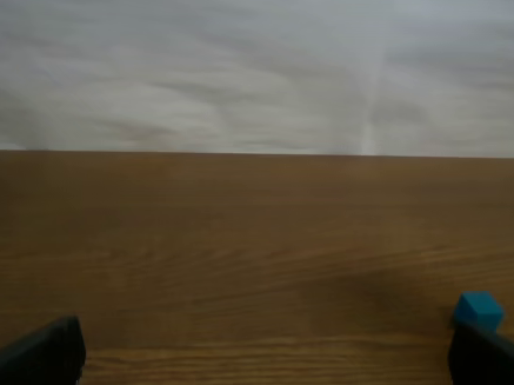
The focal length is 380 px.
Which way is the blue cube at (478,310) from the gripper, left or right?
Right
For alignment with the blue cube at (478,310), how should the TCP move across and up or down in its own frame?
Right by 171 mm, then down by 150 mm
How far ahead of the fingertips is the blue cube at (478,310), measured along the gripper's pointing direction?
Approximately 186 mm
